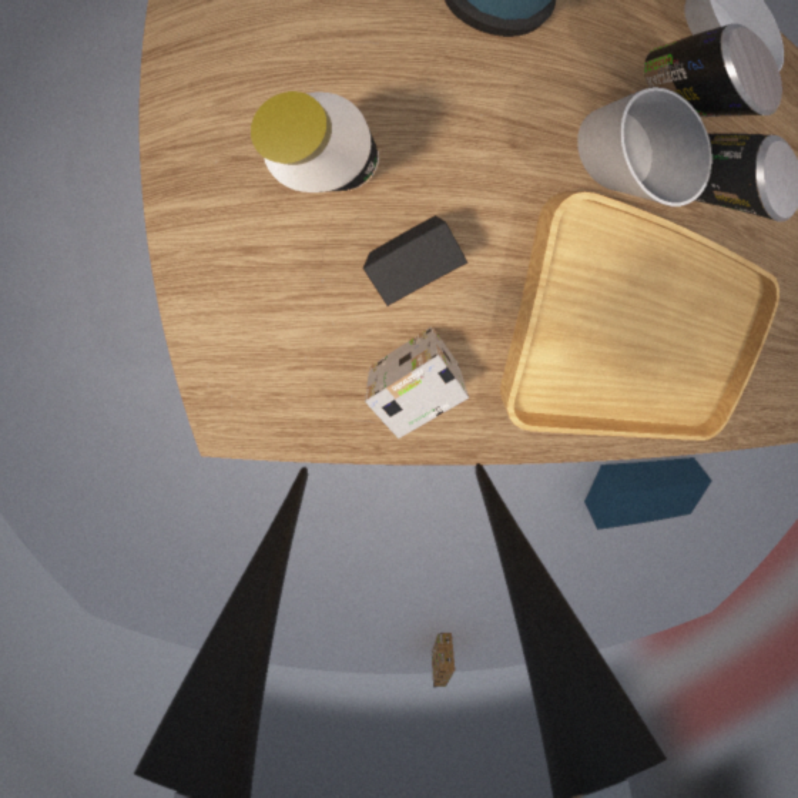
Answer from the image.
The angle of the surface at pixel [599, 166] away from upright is 4°.
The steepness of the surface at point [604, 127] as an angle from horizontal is 86°.
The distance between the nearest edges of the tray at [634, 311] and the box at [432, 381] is 0.046 meters.
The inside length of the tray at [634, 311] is 0.317 meters.
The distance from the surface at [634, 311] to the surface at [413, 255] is 0.233 meters.
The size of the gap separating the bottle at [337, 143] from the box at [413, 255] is 0.050 meters.
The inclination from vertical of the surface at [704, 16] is 14°.
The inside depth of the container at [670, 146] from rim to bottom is 0.072 meters.
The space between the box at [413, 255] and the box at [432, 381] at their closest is 0.052 meters.
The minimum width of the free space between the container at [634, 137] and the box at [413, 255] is 0.132 meters.
